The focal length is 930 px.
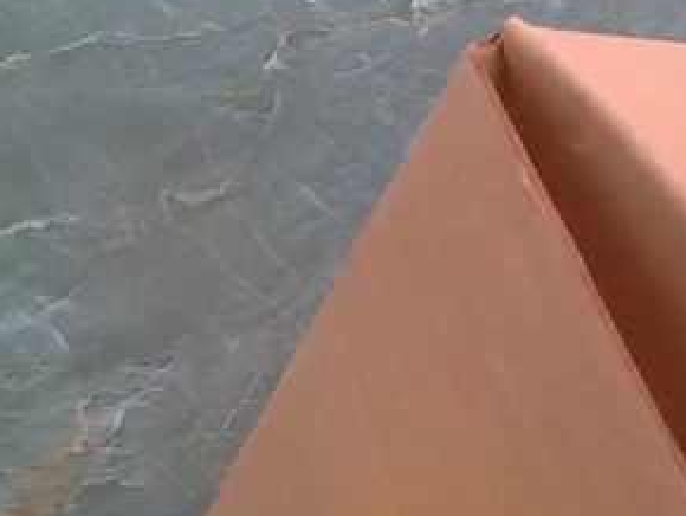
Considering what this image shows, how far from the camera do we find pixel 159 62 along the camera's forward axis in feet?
0.66

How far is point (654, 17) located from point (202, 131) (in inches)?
6.42

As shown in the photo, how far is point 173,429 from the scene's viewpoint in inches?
6.12

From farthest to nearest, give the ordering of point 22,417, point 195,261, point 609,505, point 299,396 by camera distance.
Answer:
point 195,261 → point 22,417 → point 299,396 → point 609,505

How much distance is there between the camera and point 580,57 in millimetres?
79

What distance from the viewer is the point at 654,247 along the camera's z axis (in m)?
0.07

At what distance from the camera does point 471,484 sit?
0.250 ft

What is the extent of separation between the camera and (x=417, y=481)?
0.272 feet

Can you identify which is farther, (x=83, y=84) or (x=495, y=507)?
(x=83, y=84)

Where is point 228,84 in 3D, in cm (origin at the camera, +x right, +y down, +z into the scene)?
(-2.4, -3.7, 20.3)

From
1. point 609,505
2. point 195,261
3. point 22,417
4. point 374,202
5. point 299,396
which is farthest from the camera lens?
point 374,202

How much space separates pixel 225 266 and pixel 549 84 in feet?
0.35

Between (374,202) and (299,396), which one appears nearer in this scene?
(299,396)

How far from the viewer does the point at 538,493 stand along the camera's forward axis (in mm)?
69

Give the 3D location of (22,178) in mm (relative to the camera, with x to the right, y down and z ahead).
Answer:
(-56, -14, 173)

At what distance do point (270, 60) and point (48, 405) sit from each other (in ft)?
0.31

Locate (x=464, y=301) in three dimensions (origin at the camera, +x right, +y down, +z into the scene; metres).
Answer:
(0.011, 0.004, 0.079)

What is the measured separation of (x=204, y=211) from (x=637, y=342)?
0.12m

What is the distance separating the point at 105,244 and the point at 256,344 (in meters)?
0.03

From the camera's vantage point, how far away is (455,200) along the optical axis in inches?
3.21

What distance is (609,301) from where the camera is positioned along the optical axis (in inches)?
2.78

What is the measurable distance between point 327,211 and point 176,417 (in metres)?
0.06

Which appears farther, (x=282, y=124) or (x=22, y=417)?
(x=282, y=124)
